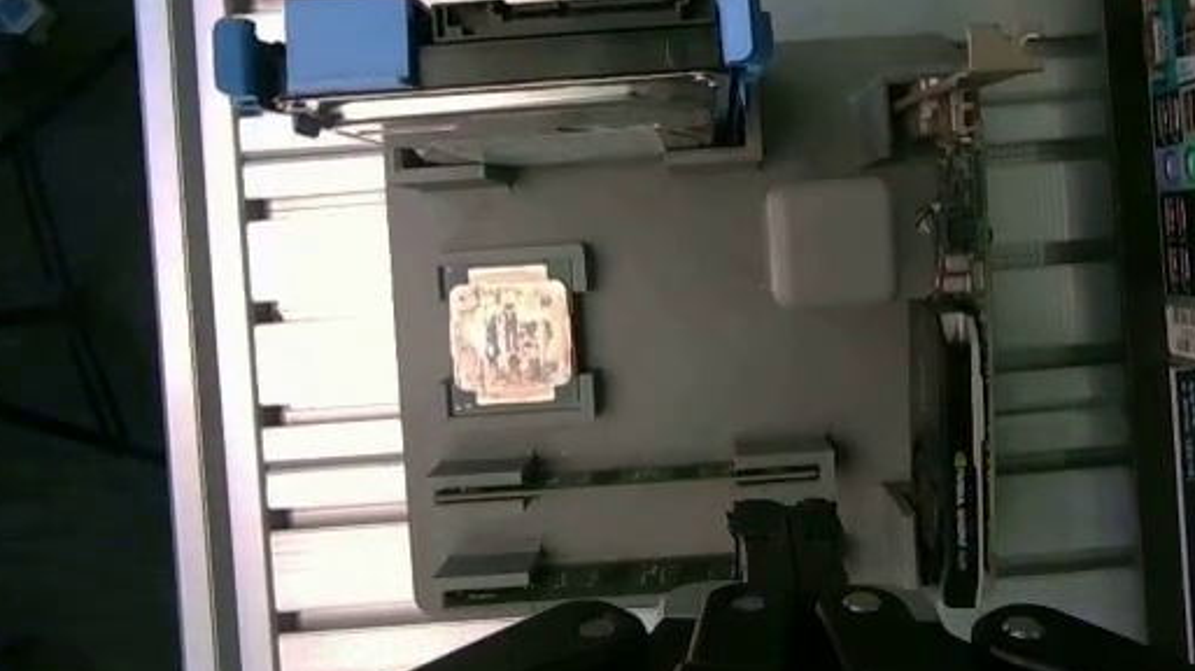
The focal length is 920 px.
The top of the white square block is 14.5 cm above the table.
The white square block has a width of 2.8 cm.
